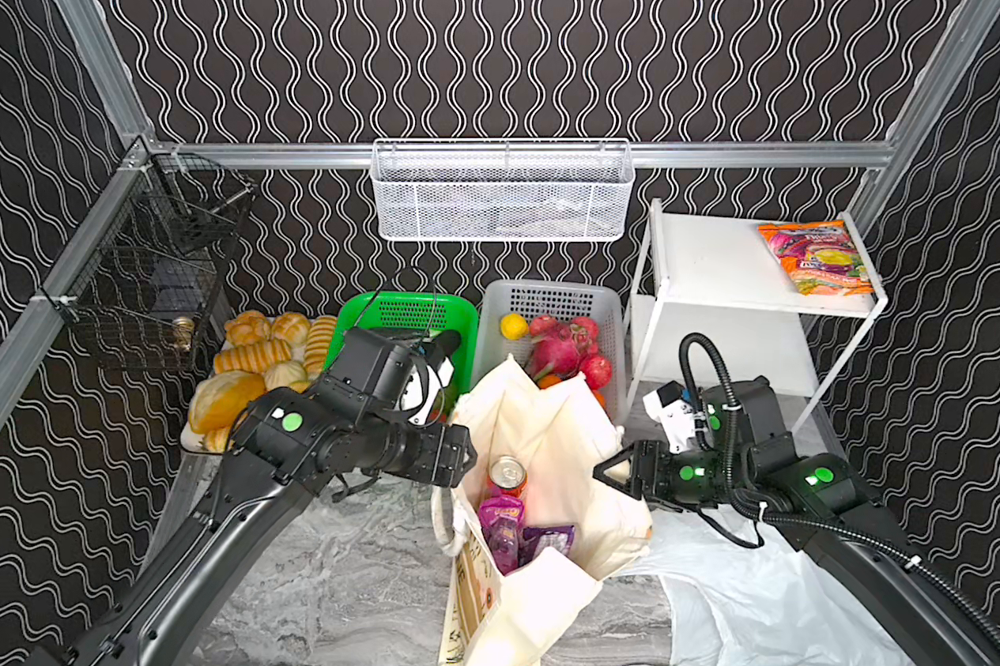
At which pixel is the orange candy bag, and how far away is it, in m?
(818, 258), 0.811 m
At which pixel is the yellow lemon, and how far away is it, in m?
(513, 325), 1.176 m
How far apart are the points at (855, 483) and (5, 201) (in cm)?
93.6
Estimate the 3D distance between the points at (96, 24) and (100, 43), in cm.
2.3
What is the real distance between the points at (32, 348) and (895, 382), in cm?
121.9
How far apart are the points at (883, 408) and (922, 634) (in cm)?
64.4
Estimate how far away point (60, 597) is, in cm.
76.7
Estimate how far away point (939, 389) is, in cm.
85.8
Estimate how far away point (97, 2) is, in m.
0.80
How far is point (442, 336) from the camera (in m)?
1.18
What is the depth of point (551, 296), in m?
1.18
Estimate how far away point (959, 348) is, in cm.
81.1
